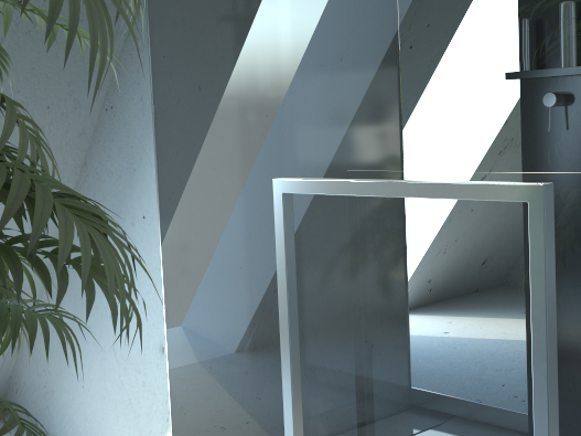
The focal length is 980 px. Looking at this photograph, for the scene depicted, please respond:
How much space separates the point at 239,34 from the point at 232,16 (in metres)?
0.05

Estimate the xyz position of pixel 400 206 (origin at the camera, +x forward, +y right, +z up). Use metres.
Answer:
(1.99, 0.22, 0.02)

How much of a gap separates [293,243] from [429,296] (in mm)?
303

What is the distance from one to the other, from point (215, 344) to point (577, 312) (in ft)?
3.29

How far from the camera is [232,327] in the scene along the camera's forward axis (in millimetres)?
2409

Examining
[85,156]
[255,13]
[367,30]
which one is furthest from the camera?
[85,156]

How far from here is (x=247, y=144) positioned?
7.53ft

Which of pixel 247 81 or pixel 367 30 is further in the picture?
pixel 247 81

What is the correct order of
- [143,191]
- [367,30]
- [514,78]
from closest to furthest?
[514,78]
[367,30]
[143,191]

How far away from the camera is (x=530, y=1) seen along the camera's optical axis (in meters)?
1.73

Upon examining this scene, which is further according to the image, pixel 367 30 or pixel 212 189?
pixel 212 189

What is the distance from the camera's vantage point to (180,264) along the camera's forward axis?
8.31ft

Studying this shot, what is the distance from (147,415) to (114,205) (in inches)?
23.4

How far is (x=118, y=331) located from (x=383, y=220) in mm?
1066

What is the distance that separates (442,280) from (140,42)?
110cm

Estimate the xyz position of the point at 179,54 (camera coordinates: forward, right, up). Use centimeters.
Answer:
(244, -28, 41)

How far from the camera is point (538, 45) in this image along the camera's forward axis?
1733 millimetres

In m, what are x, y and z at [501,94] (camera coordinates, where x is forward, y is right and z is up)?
(1.80, 0.37, 0.22)

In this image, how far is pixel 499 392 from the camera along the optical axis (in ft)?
6.13

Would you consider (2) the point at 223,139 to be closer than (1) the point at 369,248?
No

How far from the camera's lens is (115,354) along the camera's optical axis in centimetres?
280

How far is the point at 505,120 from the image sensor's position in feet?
5.89

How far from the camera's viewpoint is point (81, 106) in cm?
267
